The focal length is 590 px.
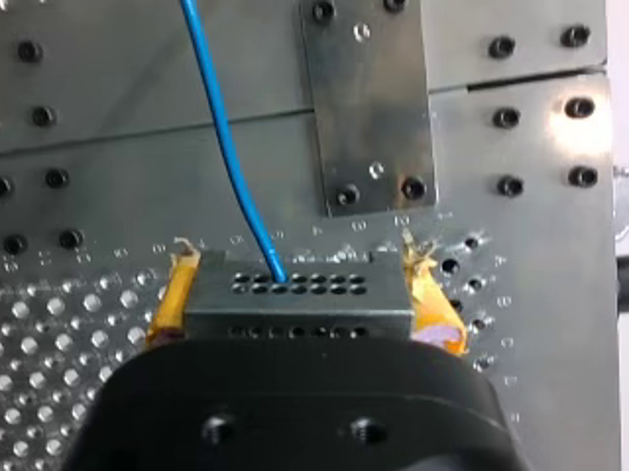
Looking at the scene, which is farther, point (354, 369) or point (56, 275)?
point (56, 275)

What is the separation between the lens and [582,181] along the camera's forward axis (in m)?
0.278

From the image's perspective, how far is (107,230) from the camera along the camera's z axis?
295mm

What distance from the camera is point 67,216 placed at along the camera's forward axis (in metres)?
0.296

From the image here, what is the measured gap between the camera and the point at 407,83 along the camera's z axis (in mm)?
274

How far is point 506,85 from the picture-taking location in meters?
0.280

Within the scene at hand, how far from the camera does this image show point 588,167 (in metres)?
0.275

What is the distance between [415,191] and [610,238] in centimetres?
9.6

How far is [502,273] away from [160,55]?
19.5 cm

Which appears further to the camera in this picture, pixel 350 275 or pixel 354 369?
pixel 350 275

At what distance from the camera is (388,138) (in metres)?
0.278

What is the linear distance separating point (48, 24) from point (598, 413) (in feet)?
1.087

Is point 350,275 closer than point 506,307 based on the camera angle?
Yes

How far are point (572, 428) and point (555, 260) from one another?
0.091 m

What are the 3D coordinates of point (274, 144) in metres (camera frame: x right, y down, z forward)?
(-0.019, -0.043, 0.281)

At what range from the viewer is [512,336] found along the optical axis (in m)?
0.302

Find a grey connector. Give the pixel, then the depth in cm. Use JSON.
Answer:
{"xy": [293, 299], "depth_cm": 10.9}

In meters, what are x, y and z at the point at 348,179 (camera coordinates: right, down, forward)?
(0.016, -0.026, 0.280)

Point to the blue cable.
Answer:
[225,138]
